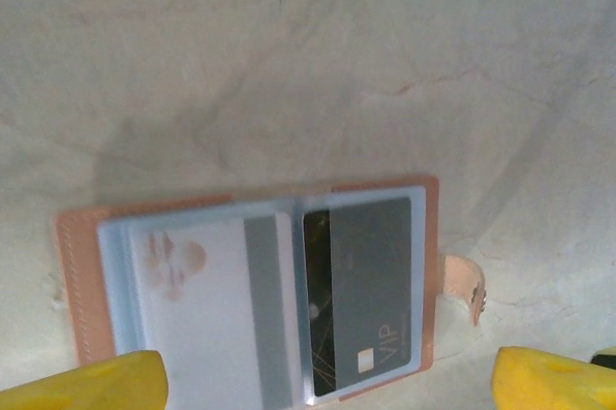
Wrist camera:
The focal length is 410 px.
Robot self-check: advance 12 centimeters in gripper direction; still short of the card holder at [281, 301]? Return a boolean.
false
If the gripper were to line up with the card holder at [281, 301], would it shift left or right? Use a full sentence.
Relative to the gripper, the card holder at [281, 301] is on the left.
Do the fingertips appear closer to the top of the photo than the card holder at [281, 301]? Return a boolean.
False.
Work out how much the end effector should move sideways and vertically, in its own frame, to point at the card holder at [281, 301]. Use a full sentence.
The alignment correction needed for the card holder at [281, 301] in the tool frame is 1.8 centimeters left and 3.0 centimeters down.
